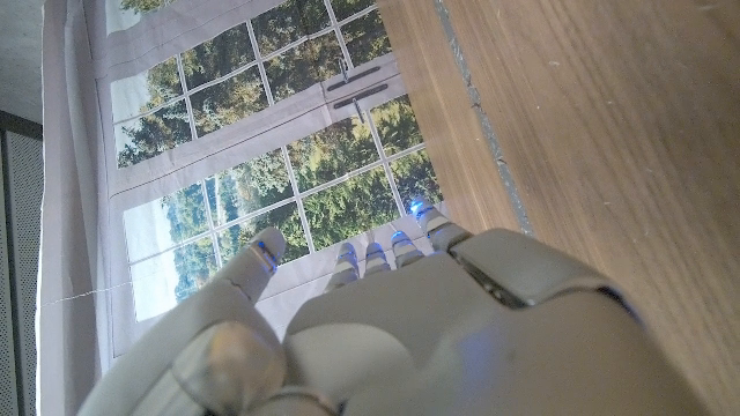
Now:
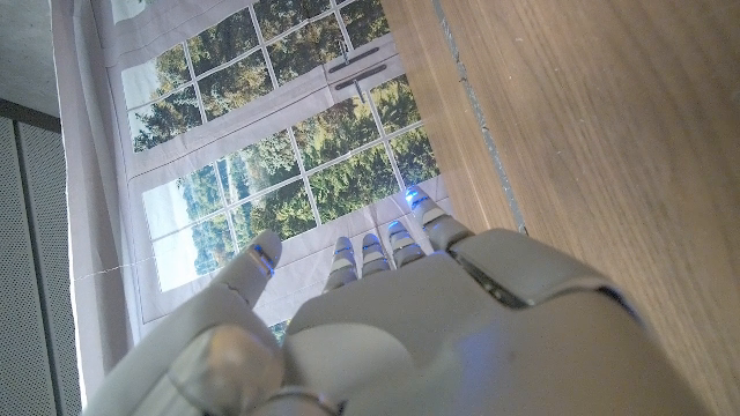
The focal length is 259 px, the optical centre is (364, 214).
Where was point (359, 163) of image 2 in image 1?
[356, 186]
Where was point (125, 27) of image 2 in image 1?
[118, 38]
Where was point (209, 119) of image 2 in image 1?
[200, 135]
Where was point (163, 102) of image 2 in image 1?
[152, 116]
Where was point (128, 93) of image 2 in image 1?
[116, 105]
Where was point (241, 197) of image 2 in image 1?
[229, 218]
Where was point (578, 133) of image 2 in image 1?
[641, 185]
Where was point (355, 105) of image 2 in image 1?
[354, 125]
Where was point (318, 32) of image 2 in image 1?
[317, 50]
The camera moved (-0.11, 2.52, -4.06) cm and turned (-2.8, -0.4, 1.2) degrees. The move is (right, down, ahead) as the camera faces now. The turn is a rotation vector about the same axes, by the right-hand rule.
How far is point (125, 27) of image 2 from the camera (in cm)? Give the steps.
In image 1: (118, 38)
Lens distortion: small, but non-square pixels can throw off triangulation
Depth by eye ≈ 71.8 cm
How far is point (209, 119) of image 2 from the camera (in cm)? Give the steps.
In image 1: (200, 135)
Lens distortion: small, but non-square pixels can throw off triangulation
Depth by eye ≈ 64.0 cm
